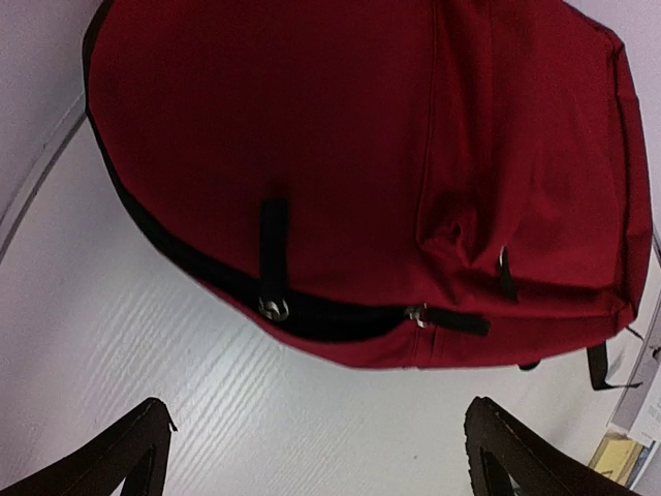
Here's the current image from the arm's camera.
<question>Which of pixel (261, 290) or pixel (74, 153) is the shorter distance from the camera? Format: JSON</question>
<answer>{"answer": "pixel (261, 290)"}</answer>
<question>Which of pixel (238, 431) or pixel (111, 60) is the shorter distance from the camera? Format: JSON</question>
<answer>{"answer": "pixel (111, 60)"}</answer>
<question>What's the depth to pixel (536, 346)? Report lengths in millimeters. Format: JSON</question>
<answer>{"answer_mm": 201}</answer>
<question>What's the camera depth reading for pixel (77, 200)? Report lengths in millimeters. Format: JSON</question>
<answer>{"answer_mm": 179}</answer>
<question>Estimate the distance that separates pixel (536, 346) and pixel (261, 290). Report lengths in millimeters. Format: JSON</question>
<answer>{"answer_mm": 186}</answer>
